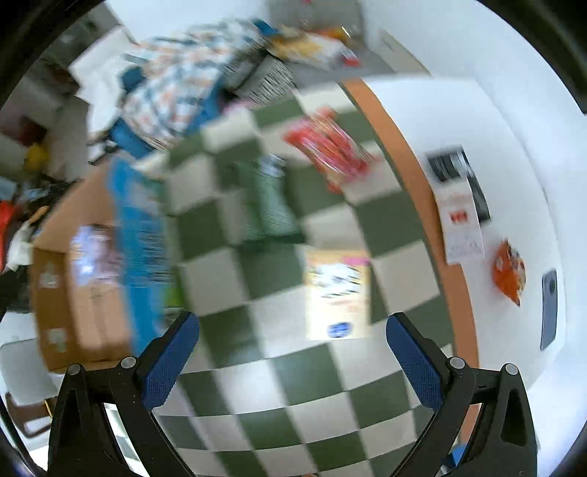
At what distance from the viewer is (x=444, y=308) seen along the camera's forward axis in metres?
0.246

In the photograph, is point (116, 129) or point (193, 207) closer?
point (193, 207)

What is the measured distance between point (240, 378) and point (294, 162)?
0.977ft

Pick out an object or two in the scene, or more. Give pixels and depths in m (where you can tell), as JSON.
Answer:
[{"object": "green-and-white checkered tabletop", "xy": [278, 371], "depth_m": 0.257}, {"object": "cream pouch", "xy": [338, 293], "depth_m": 0.220}, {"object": "dark phone", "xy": [549, 308]}]

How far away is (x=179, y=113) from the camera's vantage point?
632 mm

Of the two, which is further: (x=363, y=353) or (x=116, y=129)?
(x=116, y=129)

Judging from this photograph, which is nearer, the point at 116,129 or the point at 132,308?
the point at 132,308

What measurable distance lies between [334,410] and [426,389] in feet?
0.798

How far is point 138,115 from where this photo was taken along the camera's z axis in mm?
600

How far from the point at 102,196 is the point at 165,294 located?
0.599 feet

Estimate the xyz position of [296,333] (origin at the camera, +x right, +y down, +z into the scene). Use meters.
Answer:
(0.006, 0.103, 0.262)

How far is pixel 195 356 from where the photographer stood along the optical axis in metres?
0.268

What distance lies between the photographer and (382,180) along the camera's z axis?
0.276 metres

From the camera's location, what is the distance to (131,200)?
0.209 metres

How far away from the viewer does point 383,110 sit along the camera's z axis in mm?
290

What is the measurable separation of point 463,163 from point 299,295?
1.043 feet

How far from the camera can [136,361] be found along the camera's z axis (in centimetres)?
6.2

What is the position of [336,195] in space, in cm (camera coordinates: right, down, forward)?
(5.7, -6.8, 27.9)
